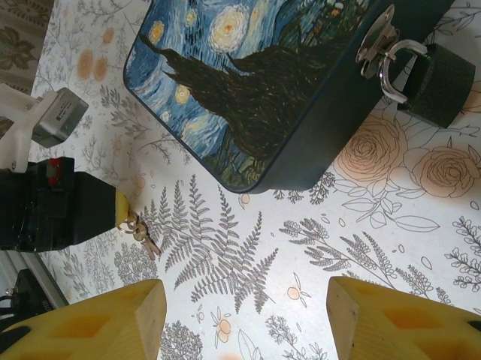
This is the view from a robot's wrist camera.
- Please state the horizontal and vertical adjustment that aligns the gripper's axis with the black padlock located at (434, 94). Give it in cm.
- 8.8 centimeters right, then 5.1 centimeters up.
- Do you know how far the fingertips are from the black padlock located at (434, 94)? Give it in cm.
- About 12.3 centimeters.
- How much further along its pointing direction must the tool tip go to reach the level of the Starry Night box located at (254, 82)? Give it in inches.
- About 2.6 inches.
